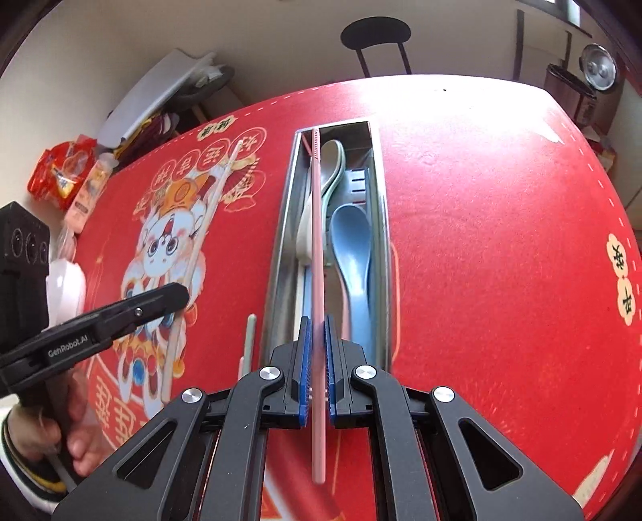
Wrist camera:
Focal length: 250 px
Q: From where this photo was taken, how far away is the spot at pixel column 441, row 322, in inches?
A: 7.2 in.
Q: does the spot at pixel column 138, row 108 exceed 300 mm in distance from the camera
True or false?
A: True.
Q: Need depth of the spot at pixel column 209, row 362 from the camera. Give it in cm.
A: 23.2 cm.
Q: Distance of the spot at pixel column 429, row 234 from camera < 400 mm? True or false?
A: True.
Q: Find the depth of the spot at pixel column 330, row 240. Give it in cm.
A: 21.8 cm.
